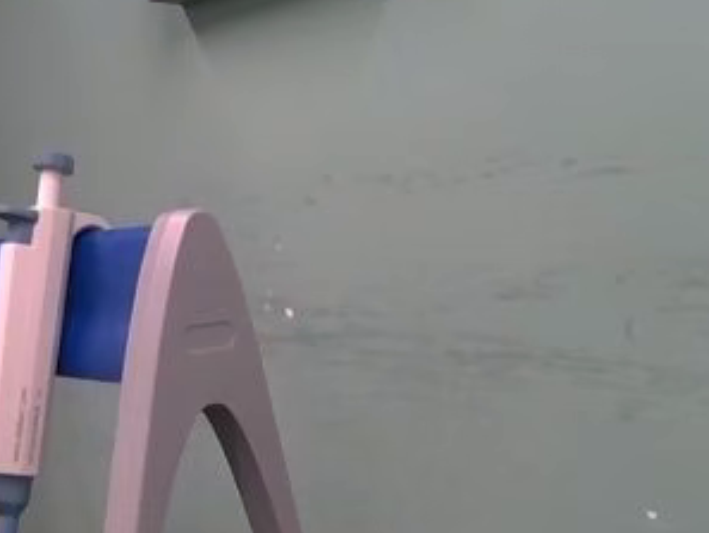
Relative to the camera, is point (552, 173) nearer than point (37, 34)? (yes/no)
Answer:
Yes.
am i right that point (142, 213) is further from camera than point (125, 524)
(yes/no)
Answer:
Yes.
Looking at this photo, would you say point (173, 381) is nearer to the camera than point (492, 445)? (yes/no)
Answer:
Yes.
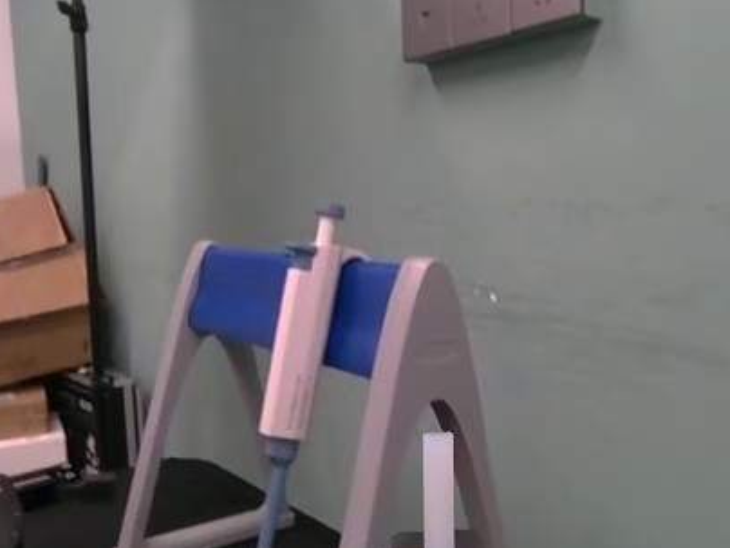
Relative to the camera, is point (602, 357) nearer than point (288, 429)? (yes/no)
Answer:
No.
am i right that point (304, 94) is further from camera than point (645, 71)
(yes/no)
Answer:
Yes.
Looking at this photo, would you say point (82, 321) is nearer to the camera than point (190, 151)? (yes/no)
Answer:
No.
